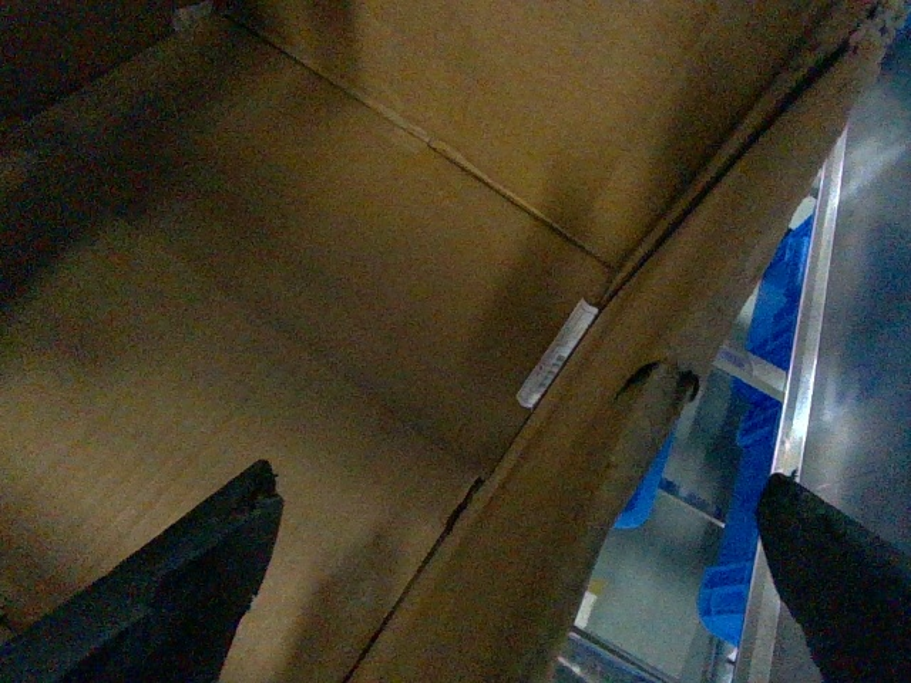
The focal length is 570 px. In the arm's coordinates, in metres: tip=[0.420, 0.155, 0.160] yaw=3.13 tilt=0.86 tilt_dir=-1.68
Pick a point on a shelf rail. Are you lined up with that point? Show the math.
Shelf rail: pixel (797, 400)
Spot straight below the gripper: (516, 482)
Gap right in the picture ~ 0.252 m
Gap up in the picture ~ 0.091 m
Picture right, in the arm's axes = (cos(yaw), sin(yaw)) = (cos(3.13), sin(3.13)) = (-1.000, 0.012)
Picture up, in the arm's axes = (-sin(yaw), cos(yaw)) = (-0.012, -1.000)
Move = gap right * picture right + gap up * picture up = 0.252 * (-1.000, 0.012) + 0.091 * (-0.012, -1.000) = (-0.253, -0.088) m
Target = tip + move = (0.420, 0.155) + (-0.253, -0.088) = (0.167, 0.067) m
Distance to move = sqrt((-0.253)**2 + (-0.088)**2) = 0.268 m
Lined up (within 0.02 m)? 0.268 >= 0.02, so no
